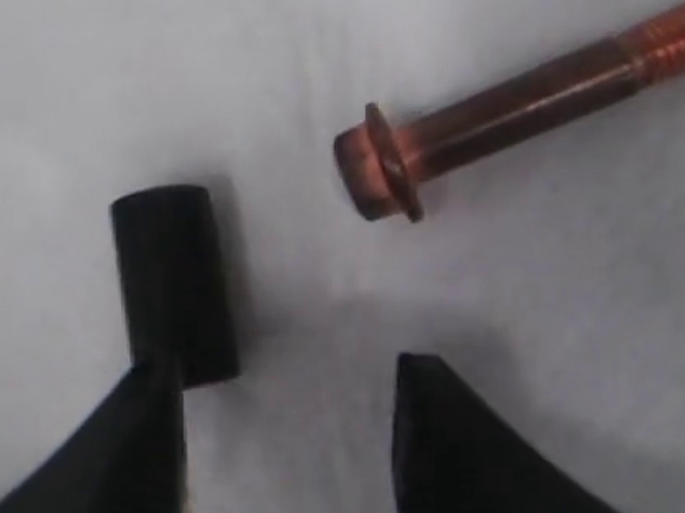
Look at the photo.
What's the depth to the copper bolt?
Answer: about 132 millimetres
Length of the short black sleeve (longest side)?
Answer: about 36 millimetres
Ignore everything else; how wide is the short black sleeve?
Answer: about 19 millimetres
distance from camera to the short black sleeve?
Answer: about 143 millimetres
